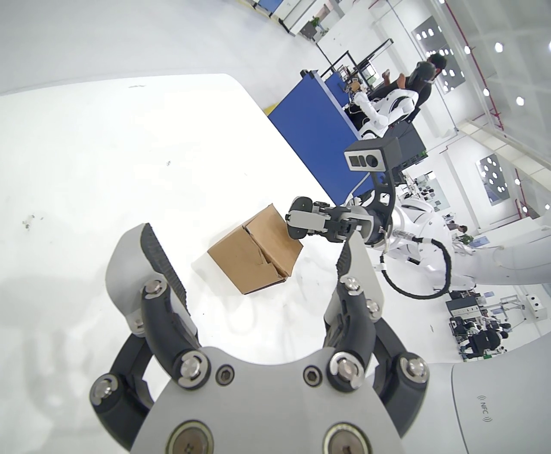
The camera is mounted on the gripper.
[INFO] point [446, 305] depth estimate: 498.8 cm
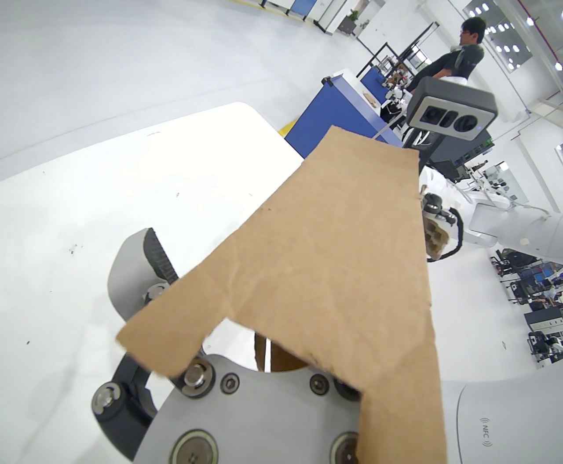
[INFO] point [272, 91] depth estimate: 237.5 cm
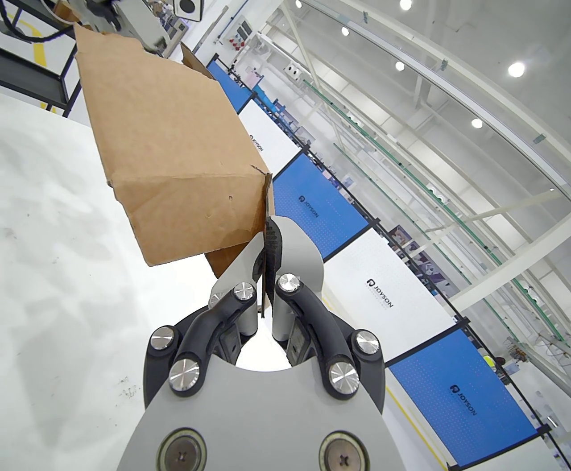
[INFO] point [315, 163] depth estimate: 300.2 cm
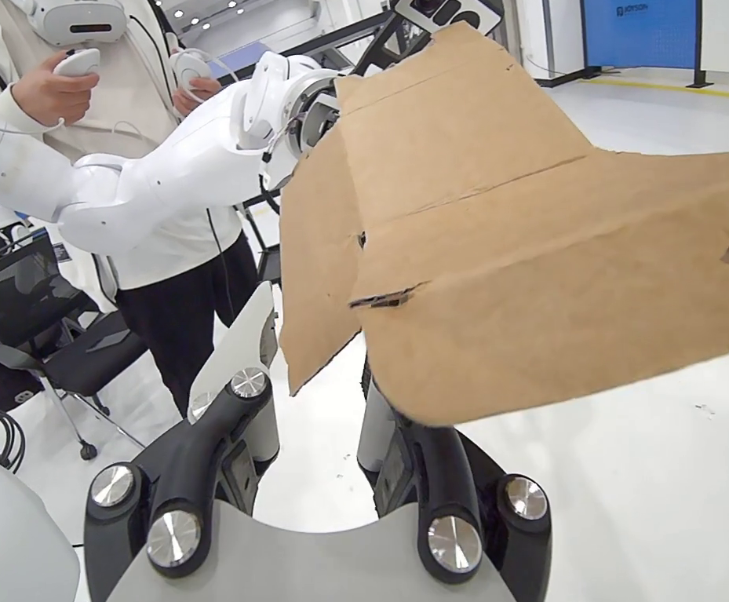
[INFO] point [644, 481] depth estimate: 28.9 cm
